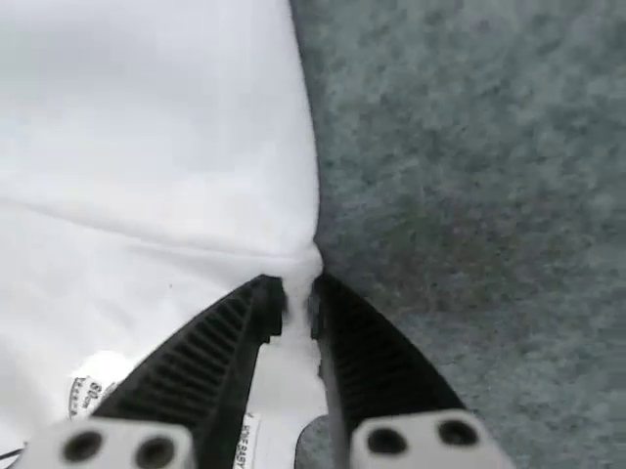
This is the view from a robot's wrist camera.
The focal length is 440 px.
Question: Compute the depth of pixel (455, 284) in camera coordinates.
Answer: Approx. 11.1 cm

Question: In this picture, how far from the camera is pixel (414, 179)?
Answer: Approx. 9.4 cm

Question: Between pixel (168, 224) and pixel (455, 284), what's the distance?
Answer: Approx. 7.3 cm

